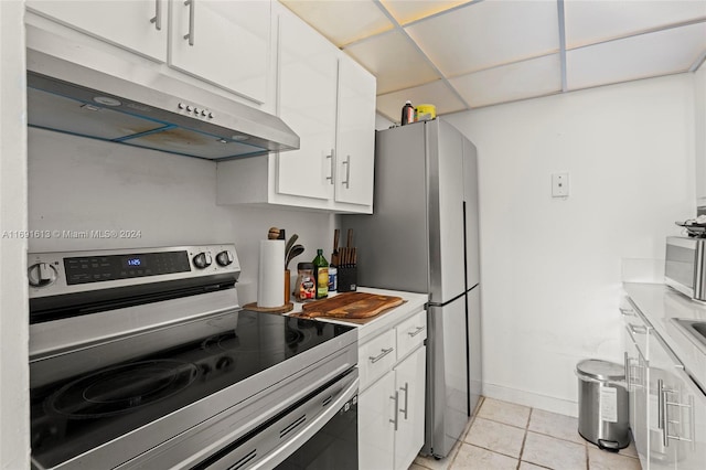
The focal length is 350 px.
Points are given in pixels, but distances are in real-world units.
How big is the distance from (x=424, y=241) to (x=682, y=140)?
1.73m

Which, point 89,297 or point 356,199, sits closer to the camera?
point 89,297

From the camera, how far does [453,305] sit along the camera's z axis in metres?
2.09

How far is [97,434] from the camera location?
584 millimetres

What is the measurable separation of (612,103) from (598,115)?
10 cm

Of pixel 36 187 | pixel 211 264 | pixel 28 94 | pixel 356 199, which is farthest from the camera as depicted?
pixel 356 199

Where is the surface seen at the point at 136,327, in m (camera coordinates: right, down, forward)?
(-0.70, 0.30, 1.14)

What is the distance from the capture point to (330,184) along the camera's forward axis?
171 cm

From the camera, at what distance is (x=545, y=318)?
8.29 feet

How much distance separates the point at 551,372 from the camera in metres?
2.51

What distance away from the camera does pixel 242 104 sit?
4.06 ft

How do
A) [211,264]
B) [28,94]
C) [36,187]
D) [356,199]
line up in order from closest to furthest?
[28,94]
[36,187]
[211,264]
[356,199]

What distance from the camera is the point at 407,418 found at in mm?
1709

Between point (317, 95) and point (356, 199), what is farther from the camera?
point (356, 199)

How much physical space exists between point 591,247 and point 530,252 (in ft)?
1.24

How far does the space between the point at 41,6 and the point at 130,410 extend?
878mm

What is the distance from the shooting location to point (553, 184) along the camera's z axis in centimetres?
249

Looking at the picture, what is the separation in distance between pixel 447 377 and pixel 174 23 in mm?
1983

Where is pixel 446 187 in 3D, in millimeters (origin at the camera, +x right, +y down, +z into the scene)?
(536, -276, 2021)

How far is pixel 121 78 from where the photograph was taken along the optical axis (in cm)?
81

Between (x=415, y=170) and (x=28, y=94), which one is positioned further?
(x=415, y=170)

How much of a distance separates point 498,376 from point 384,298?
150cm

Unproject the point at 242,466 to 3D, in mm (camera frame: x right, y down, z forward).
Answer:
(-249, 520, 791)
